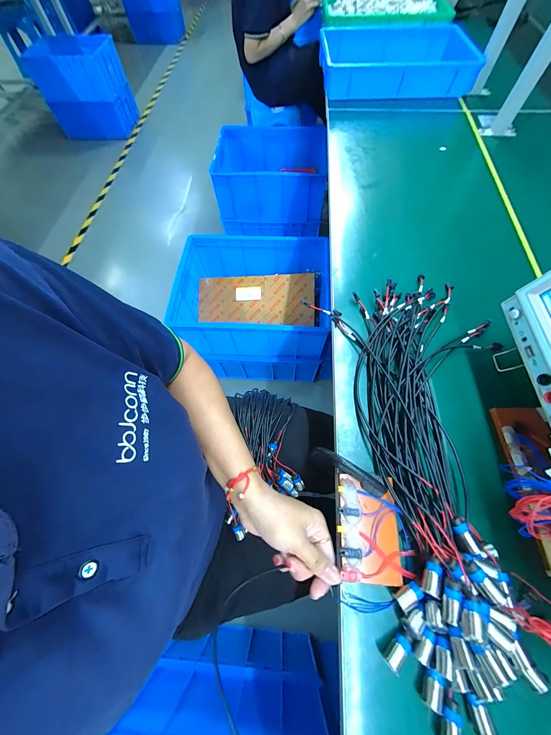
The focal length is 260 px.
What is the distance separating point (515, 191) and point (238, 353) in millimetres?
1018

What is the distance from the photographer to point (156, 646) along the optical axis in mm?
216

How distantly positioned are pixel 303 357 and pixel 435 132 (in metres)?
0.781

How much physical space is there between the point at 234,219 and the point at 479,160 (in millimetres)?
998

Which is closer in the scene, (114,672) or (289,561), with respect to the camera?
(114,672)

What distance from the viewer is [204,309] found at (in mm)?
1032

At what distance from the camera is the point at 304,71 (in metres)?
1.276

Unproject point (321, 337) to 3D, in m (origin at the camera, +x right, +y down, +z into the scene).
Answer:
(0.146, -0.096, 0.825)

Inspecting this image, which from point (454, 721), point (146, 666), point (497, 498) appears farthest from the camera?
point (497, 498)

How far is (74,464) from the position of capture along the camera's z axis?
0.583ft

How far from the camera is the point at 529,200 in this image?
0.788 meters

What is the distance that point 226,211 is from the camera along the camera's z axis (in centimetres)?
127.6

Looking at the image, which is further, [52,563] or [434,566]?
[434,566]

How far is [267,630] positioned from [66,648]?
3.180ft

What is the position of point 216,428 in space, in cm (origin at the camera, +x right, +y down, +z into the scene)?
(-7.8, 8.2, 34.5)

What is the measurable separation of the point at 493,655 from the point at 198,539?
302 millimetres

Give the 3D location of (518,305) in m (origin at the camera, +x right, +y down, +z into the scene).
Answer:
(0.320, -0.082, 0.339)

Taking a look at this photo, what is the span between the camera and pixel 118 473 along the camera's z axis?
0.199m

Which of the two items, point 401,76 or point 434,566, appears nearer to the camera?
point 434,566

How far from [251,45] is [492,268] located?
4.683ft

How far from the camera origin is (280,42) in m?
1.179

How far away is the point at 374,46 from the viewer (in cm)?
87.4

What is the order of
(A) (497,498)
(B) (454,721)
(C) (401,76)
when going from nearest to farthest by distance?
(B) (454,721) < (A) (497,498) < (C) (401,76)
